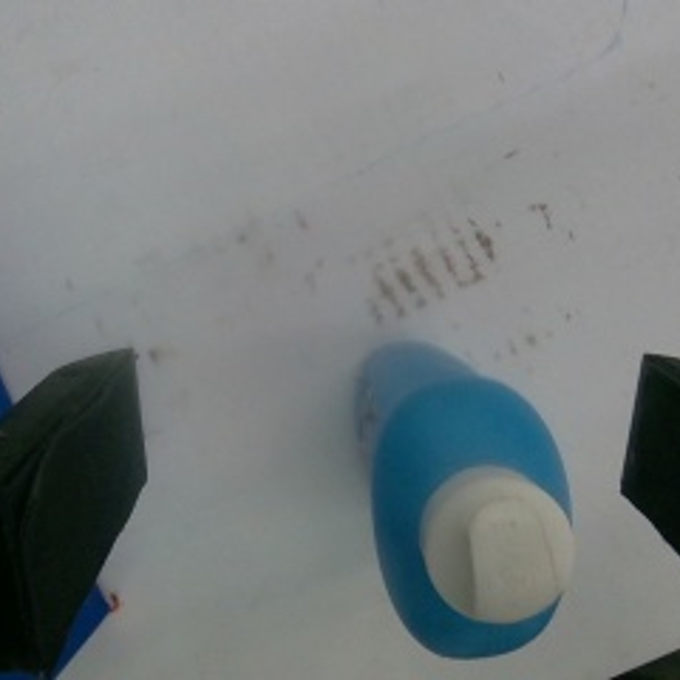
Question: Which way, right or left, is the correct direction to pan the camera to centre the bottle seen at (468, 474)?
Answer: Right.

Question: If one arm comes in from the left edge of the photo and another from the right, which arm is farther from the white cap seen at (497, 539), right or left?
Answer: Left.

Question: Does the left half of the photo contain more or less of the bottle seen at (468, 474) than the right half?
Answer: Less.

